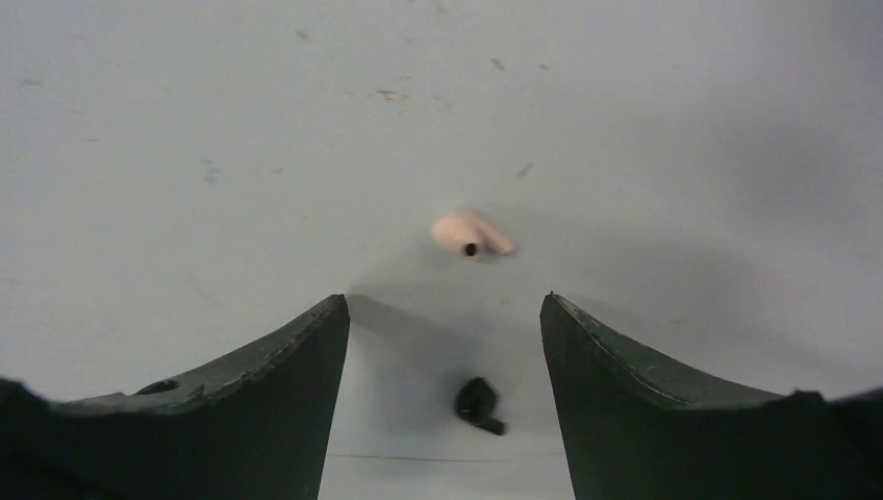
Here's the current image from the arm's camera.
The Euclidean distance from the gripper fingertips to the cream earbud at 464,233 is 24 millimetres.
